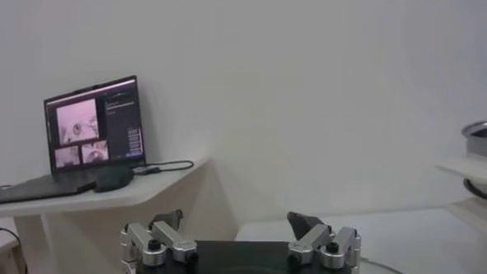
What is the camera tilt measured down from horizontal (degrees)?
7 degrees

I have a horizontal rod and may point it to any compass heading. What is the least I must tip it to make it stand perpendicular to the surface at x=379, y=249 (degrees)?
90 degrees

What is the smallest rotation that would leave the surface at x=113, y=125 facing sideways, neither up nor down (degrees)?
9 degrees

